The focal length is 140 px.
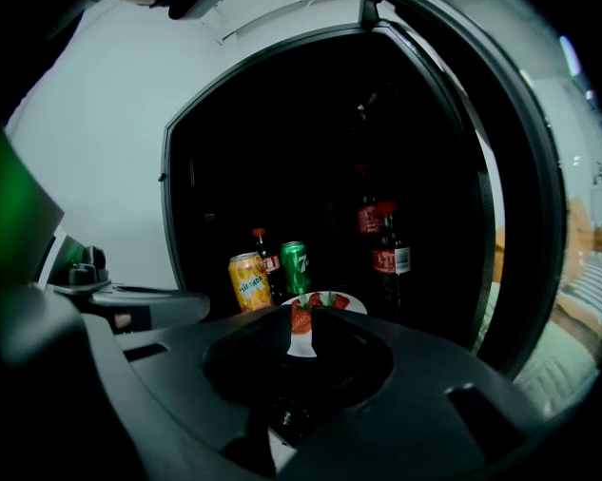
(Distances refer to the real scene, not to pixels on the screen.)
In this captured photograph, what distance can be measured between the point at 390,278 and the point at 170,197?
0.335 m

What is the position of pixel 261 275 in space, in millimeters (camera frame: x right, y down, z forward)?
(-69, 60, 241)

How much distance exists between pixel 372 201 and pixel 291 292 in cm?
24.9

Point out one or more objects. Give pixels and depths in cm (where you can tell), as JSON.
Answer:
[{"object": "orange can", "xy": [249, 281], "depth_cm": 22.6}, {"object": "plate", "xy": [354, 306]}, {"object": "green can", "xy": [296, 266], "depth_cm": 30.3}]

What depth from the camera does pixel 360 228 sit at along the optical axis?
243 mm

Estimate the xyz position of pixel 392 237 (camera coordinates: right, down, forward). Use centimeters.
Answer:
(12.2, -0.4, 17.3)

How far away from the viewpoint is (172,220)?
0.165 metres

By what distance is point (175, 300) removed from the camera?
9.0 centimetres

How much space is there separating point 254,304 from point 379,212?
245 millimetres

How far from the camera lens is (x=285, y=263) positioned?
0.307m

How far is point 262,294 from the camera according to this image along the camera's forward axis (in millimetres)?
239

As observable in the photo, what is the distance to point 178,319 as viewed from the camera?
89 mm

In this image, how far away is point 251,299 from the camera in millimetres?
227

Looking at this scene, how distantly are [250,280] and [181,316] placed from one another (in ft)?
0.449

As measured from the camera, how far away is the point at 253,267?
9.12 inches
